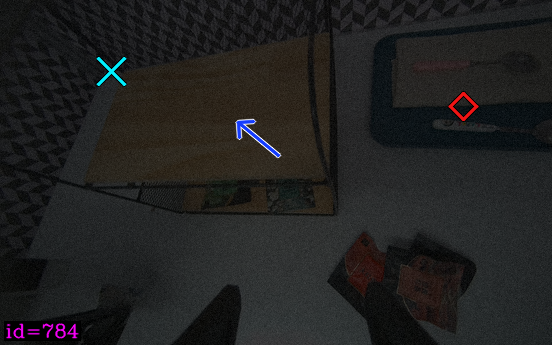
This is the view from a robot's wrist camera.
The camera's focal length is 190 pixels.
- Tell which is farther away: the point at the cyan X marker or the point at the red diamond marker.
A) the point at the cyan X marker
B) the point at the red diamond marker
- A
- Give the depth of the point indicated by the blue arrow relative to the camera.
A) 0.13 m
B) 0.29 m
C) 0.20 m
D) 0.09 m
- C
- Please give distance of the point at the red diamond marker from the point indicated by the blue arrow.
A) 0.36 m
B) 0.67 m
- A
